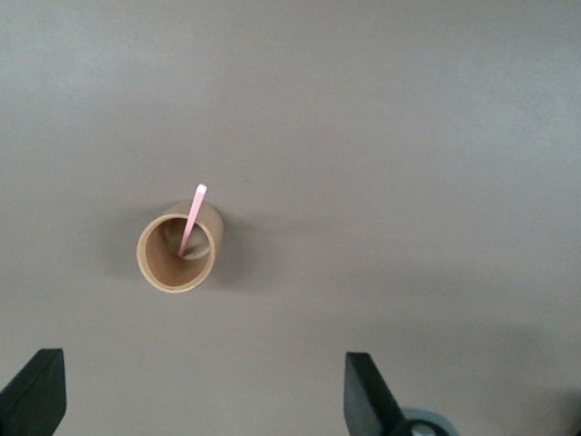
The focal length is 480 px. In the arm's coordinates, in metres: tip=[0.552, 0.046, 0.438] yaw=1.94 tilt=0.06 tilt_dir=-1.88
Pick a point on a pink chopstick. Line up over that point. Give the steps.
Pink chopstick: at (193, 214)
Spot straight below the gripper: (244, 208)
Offset right in the image ≈ -0.043 m
Offset up in the image ≈ 0.013 m
Image right, in the arm's axes = (cos(yaw), sin(yaw)) = (cos(1.94), sin(1.94)) = (-0.361, 0.933)
Image up, in the arm's axes = (-sin(yaw), cos(yaw)) = (-0.933, -0.361)
Move = offset right × image right + offset up × image up = -0.043 × (-0.361, 0.933) + 0.013 × (-0.933, -0.361) = (0.003, -0.045) m
New position = tip + move = (0.552, 0.046) + (0.003, -0.045) = (0.555, 0.001) m
Distance to move = √(0.003² + (-0.045)²) = 0.045 m
Lined up already (within 0.02 m)? 0.045 ≥ 0.02, so no
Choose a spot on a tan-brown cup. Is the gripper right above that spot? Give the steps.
Tan-brown cup: at (168, 261)
Spot straight below the gripper: (244, 208)
Offset right in the image ≈ -0.088 m
Offset up in the image ≈ -0.055 m
Image right, in the arm's axes = (cos(yaw), sin(yaw)) = (cos(1.94), sin(1.94)) = (-0.361, 0.933)
Image up, in the arm's axes = (-sin(yaw), cos(yaw)) = (-0.933, -0.361)
Move = offset right × image right + offset up × image up = -0.088 × (-0.361, 0.933) + (-0.055) × (-0.933, -0.361) = (0.083, -0.062) m
New position = tip + move = (0.552, 0.046) + (0.083, -0.062) = (0.635, -0.016) m
Distance to move = √(0.083² + (-0.062)²) = 0.104 m
Lined up (within 0.02 m)? 0.104 ≥ 0.02, so no
